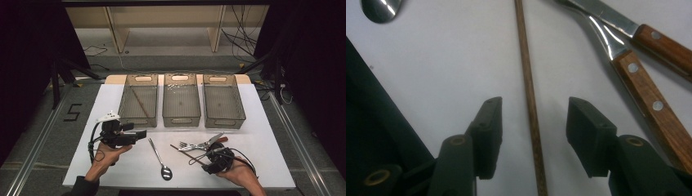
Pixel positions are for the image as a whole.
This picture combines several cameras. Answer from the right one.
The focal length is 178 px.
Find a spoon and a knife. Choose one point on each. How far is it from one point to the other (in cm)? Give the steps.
Spoon: at (381, 9), depth ≈ 13.8 cm
Knife: at (632, 28), depth ≈ 11.2 cm
Difference across the image ≈ 18.2 cm
Depth difference = 13.8 − 11.2 = 2.6 cm
Total distance = √(difference across the image² + depth difference²) = √(18.2² + 2.6²) = 18.4 cm
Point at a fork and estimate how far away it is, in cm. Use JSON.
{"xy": [641, 82], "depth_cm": 10.6}
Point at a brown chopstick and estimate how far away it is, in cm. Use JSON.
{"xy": [530, 98], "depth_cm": 12.3}
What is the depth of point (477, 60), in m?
0.13
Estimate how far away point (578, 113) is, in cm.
8.4
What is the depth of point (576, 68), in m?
0.12
